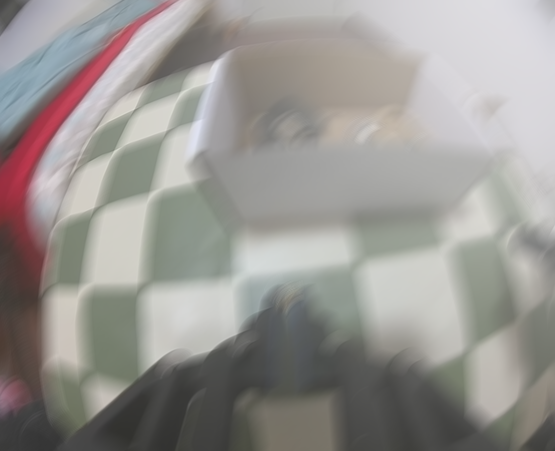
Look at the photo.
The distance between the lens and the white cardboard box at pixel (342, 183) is 12.1 cm.
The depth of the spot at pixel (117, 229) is 17.1 cm.
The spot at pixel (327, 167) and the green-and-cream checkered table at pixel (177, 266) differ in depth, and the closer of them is the spot at pixel (327, 167).
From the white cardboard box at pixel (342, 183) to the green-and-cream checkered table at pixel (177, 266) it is 12.2 cm.
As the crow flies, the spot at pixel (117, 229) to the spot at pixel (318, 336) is 18.9 cm.
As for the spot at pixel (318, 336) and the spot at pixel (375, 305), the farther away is the spot at pixel (375, 305).
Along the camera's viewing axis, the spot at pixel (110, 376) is 11.7 cm out.
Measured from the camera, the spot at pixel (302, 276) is 14.2 cm away.
